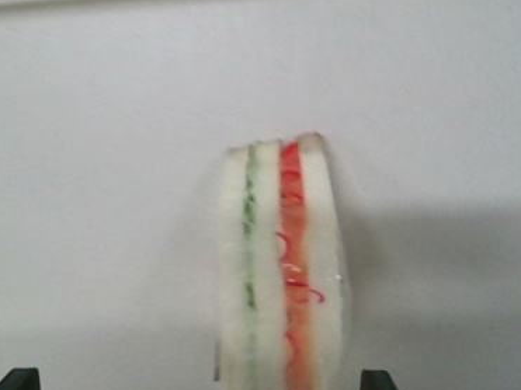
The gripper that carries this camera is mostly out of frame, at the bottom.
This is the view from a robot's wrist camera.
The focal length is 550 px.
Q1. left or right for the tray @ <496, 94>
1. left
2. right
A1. 2

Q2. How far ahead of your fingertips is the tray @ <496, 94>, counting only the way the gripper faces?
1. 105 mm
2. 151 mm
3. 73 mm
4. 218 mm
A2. 1

